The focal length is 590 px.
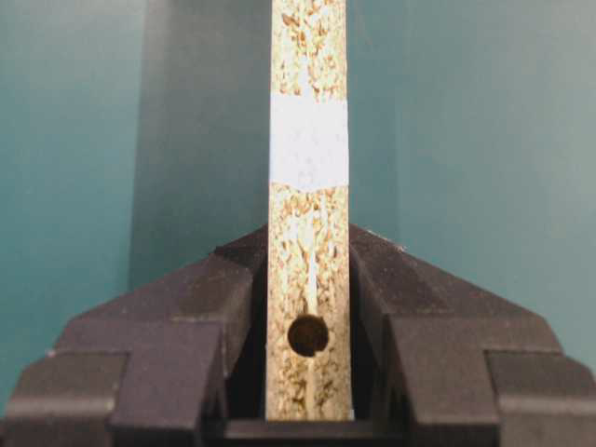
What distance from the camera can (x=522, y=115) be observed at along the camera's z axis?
15.9 centimetres

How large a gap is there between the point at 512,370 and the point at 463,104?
10.3 cm

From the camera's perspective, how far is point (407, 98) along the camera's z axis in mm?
161

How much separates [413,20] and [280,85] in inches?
2.43

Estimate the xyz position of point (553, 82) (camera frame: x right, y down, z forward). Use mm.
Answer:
(73, -38, 161)

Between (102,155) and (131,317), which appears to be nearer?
(131,317)

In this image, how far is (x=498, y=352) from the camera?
0.249 ft

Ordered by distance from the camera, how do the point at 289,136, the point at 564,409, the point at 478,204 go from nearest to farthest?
the point at 564,409
the point at 289,136
the point at 478,204

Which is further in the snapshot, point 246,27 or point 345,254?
point 246,27

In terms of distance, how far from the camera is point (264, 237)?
13.8 cm

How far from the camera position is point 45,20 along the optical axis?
6.59 inches

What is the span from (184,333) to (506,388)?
4.1 centimetres

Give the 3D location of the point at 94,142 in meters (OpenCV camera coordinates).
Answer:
(-0.052, -0.021, 0.160)

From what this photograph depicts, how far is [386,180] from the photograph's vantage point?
0.156 meters

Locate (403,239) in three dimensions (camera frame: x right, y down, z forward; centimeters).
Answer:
(3.0, 0.5, 15.3)

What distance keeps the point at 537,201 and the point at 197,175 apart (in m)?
0.089

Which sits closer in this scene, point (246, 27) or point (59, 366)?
point (59, 366)

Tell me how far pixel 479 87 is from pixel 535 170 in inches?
1.08

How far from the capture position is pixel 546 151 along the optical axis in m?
0.157

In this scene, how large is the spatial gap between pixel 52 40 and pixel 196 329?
0.394 ft

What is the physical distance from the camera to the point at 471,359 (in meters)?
0.075

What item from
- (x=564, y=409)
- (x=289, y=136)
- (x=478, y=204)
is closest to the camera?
(x=564, y=409)

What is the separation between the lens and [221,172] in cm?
15.7
